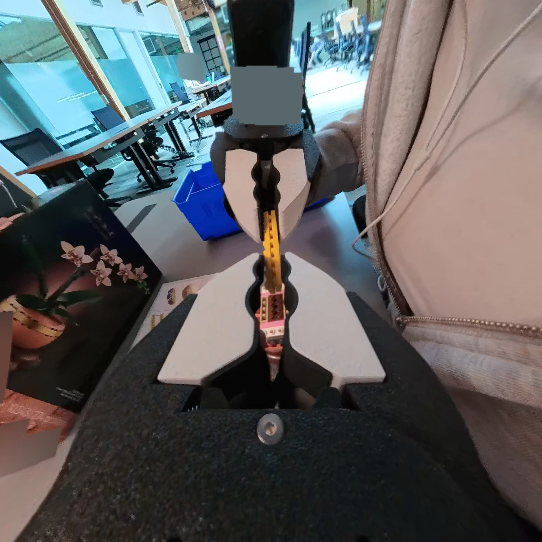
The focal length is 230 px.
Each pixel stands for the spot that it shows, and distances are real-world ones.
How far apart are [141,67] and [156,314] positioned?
6996 mm

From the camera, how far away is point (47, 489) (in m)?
0.220

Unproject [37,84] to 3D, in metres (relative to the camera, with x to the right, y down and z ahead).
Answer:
(-3.693, -2.947, 3.599)

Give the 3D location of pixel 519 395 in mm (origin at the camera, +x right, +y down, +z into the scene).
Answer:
(89, 45, 81)

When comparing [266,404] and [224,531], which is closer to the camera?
[224,531]

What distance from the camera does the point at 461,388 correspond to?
11.1cm

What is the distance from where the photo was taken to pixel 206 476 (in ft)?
0.141

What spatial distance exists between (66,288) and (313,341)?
12.84 inches

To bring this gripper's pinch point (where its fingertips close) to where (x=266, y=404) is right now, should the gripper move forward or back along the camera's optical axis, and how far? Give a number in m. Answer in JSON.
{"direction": "forward", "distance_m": 0.082}

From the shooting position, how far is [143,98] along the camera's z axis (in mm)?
4902

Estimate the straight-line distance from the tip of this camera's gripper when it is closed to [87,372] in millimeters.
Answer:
301

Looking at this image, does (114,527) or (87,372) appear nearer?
(114,527)

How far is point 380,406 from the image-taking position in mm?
57

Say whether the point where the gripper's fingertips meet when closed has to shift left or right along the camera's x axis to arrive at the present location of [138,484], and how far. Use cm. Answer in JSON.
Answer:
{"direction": "left", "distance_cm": 2.5}

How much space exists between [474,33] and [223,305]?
0.191 m

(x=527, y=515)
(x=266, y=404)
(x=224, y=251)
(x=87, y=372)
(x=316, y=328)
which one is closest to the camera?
(x=316, y=328)

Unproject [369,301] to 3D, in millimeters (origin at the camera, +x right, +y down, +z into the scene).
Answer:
(121, 37, 281)

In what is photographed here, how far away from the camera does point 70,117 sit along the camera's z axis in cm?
394.6

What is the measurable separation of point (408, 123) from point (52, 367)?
0.413 metres

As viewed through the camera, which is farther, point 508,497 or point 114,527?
point 508,497

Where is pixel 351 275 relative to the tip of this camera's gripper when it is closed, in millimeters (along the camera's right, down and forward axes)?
(112, 16, 172)

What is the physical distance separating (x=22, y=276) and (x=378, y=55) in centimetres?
38.9

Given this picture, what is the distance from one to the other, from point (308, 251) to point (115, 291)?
30.1 cm

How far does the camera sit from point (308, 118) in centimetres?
225.4

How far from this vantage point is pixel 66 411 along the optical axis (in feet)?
0.844

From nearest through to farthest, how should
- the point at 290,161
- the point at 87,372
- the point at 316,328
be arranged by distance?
the point at 316,328 → the point at 290,161 → the point at 87,372

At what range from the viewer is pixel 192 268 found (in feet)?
1.420
